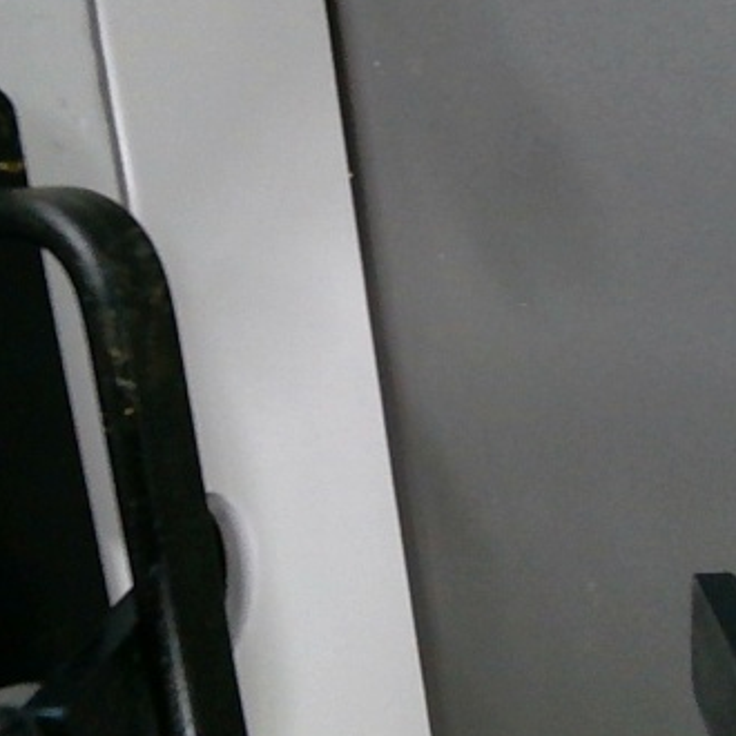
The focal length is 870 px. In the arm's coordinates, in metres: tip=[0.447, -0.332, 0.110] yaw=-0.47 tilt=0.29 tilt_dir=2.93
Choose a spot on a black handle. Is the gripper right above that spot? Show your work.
Black handle: pixel (134, 431)
Going straight down, the gripper lands at: (569, 440)
Offset right in the image ≈ -0.026 m
Offset up in the image ≈ 0.053 m
Image right, in the arm's axes = (cos(yaw), sin(yaw)) = (cos(-0.47), sin(-0.47)) = (0.892, -0.453)
Image up, in the arm's axes = (-sin(yaw), cos(yaw)) = (0.453, 0.892)
Move = offset right × image right + offset up × image up = -0.026 × (0.892, -0.453) + 0.053 × (0.453, 0.892) = (0.001, 0.059) m
Goal = tip + move = (0.447, -0.332) + (0.001, 0.059) = (0.448, -0.273) m
Length of the move = √(0.001² + 0.059²) = 0.059 m
Lined up (within 0.02 m)? 0.059 ≥ 0.02, so no
